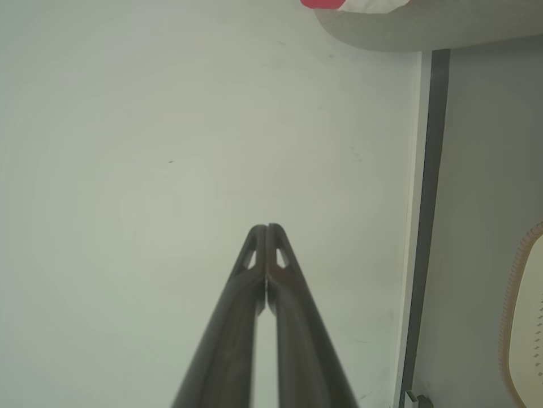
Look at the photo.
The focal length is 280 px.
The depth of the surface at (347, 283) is 0.722 metres.
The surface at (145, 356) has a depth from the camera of 0.691 metres.
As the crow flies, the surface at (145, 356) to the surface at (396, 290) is 0.699 metres.
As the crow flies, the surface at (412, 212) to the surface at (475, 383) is 0.412 metres.
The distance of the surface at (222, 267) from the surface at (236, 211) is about 0.146 metres.
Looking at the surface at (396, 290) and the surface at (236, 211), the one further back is the surface at (396, 290).
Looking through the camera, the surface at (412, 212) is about 0.679 metres away.
